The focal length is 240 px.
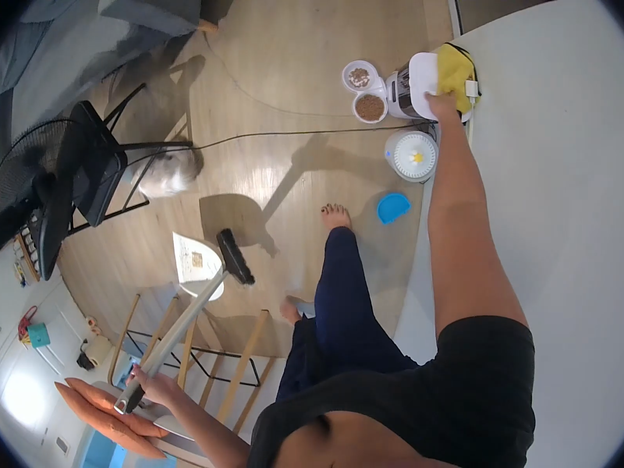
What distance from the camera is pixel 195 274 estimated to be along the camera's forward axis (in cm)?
93.0

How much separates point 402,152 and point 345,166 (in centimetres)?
24.3

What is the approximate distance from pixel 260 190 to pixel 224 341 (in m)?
1.14

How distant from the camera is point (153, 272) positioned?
1.30 m

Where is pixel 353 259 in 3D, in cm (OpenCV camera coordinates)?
(14.3, 8.7, 81.1)

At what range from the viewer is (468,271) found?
0.649ft

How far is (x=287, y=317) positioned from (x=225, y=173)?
2.735 feet

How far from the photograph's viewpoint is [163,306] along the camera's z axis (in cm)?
142.8

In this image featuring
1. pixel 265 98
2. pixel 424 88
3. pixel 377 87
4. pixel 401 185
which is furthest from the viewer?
pixel 401 185

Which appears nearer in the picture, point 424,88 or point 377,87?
point 424,88

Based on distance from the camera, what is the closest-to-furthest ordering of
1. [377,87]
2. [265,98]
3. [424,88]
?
[424,88] → [377,87] → [265,98]

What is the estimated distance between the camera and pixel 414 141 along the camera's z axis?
0.73 meters

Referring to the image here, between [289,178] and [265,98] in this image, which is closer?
[265,98]

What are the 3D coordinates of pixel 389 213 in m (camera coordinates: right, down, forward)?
(0.320, -0.086, 0.955)

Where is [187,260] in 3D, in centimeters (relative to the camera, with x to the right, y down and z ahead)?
(-52.4, 11.1, 91.0)

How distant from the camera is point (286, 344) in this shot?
1.42m

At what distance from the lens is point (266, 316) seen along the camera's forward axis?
4.403 ft

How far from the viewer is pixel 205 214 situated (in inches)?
42.36

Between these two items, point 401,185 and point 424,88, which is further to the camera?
point 401,185

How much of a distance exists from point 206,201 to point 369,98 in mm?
830

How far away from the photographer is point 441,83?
0.43m

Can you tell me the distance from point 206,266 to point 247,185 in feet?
1.27

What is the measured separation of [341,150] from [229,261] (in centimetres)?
61.8
